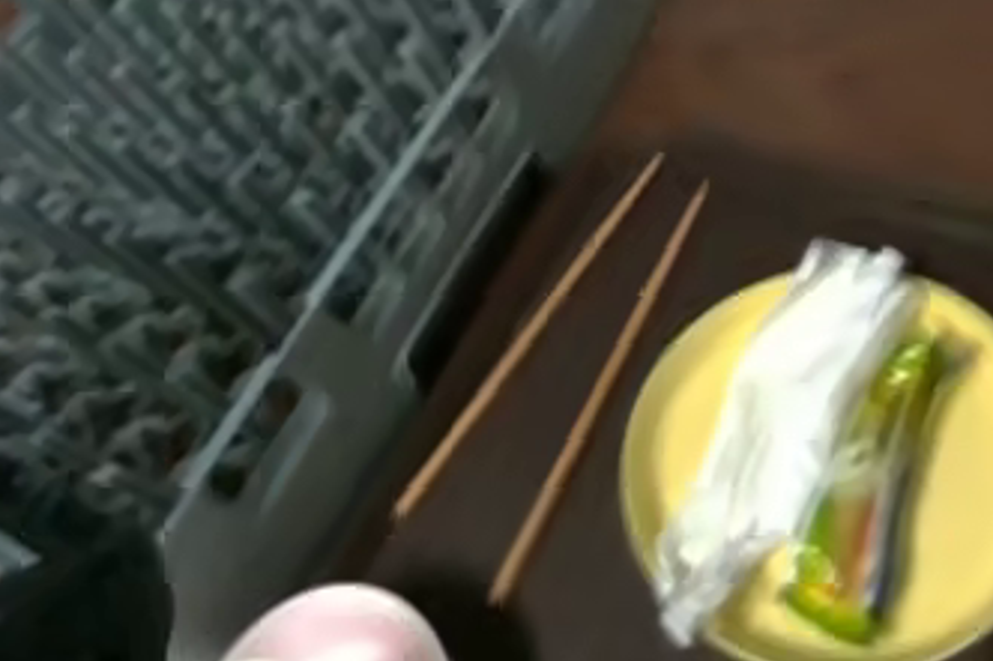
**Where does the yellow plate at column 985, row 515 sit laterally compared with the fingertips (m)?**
right by 0.141

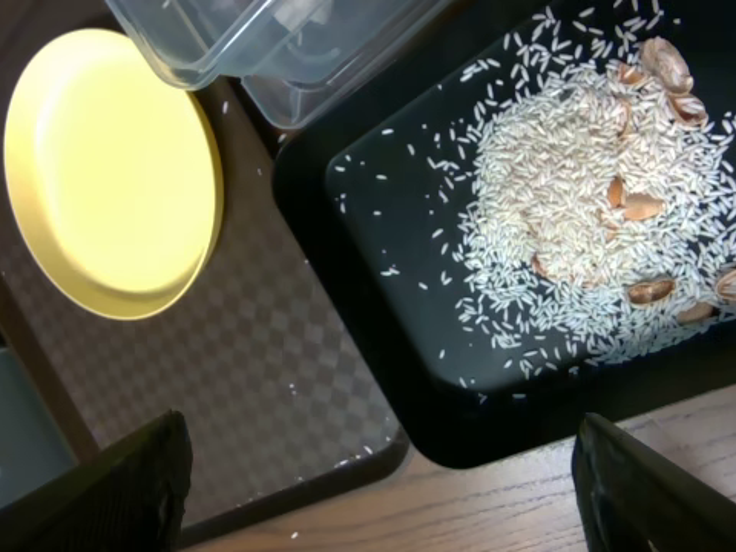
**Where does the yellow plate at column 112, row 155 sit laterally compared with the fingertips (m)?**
left by 0.181

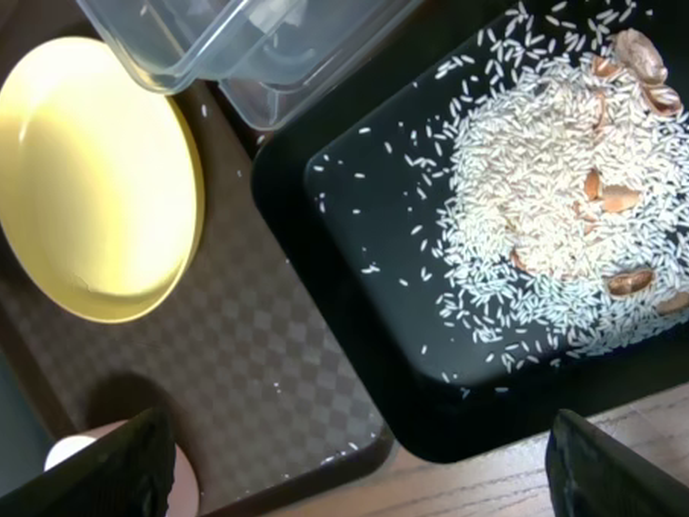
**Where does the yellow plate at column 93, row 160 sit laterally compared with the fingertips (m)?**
left by 0.182

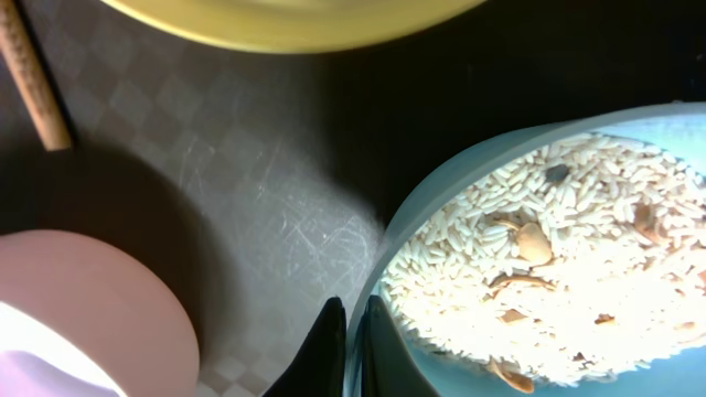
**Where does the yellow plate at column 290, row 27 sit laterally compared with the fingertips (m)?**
left by 0.016

